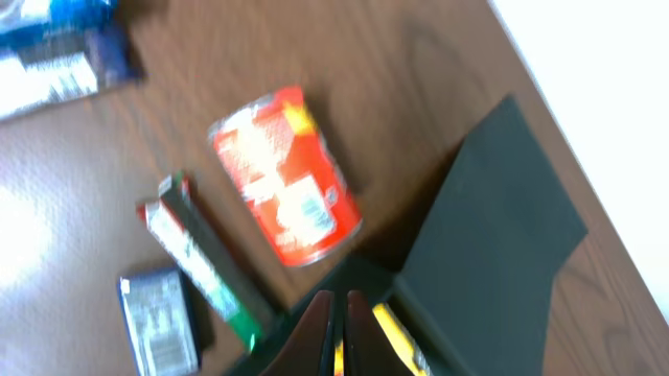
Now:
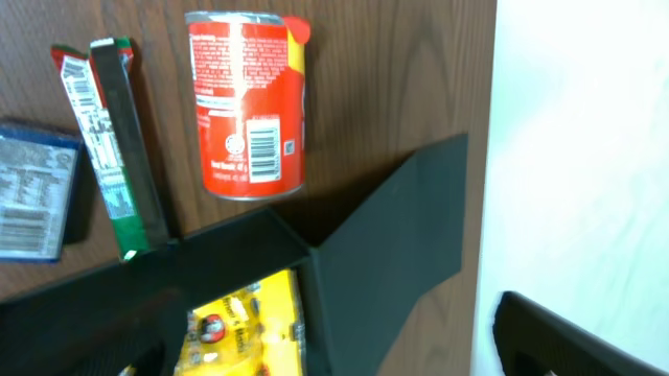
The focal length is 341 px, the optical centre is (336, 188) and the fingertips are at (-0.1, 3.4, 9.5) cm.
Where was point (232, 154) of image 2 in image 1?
[287, 225]
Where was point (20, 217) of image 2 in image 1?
[162, 347]
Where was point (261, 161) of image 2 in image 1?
[313, 218]
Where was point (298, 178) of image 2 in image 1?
[353, 216]
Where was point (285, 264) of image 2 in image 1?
[377, 301]
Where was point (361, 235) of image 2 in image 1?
[441, 243]
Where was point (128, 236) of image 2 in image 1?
[244, 329]
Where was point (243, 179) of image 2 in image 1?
[305, 243]
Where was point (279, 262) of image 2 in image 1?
[371, 301]
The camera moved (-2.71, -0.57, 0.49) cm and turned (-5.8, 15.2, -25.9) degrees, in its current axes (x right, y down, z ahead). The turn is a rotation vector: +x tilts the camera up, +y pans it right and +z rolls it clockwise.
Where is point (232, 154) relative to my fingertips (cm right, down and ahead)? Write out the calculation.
Same point in image 1: (287, 225)
Lens distortion: small
With the camera's turn undone = (287, 225) rotated by (5.8, -15.2, 25.9) degrees = (187, 145)
Disparity in x = 187 - 232 = -45 px
Pixels from centre = 187 - 336 = -149 px
Depth = (focal length × move right - pixels from centre × move ahead) / disparity = (341 × (-2.71) - (-149) × 0.49) / (-45) = (-924.11 - (-73.01)) / (-45) = -851.1 / (-45) = 18.9 cm
Right of the camera = (x - centre x) × depth / focal length = (232 - 336) × 18.9 / 341 = -5.8 cm
Down from the camera = (y - centre y) × depth / focal length = (154 - 188) × 18.9 / 341 = -1.9 cm
From the fingertips = (right, down, depth) - fingertips = (-5.8, -1.9, 18.9) - (-0.1, 3.4, 9.5) = (-5.7, -5.3, 9.4) cm
Would closing now pinch that exact spot? no
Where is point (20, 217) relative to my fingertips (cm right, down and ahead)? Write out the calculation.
Same point in image 1: (162, 347)
Lens distortion: small
With the camera's turn undone = (162, 347) rotated by (5.8, -15.2, 25.9) degrees = (-22, 208)
Disparity in x = -22 - 20 = -42 px
Pixels from centre = -22 - 336 = -358 px
Depth = (focal length × move right - pixels from centre × move ahead) / disparity = (341 × (-2.71) - (-358) × 0.49) / (-42) = (-924.11 - (-175.42)) / (-42) = -748.69 / (-42) = 17.8 cm
Right of the camera ≈ -16.8 cm
Down from the camera ≈ 1.5 cm
From the fingertips = (right, down, depth) - fingertips = (-16.8, 1.5, 17.8) - (-0.1, 3.4, 9.5) = (-16.7, -1.9, 8.3) cm
Would closing now pinch that exact spot? no
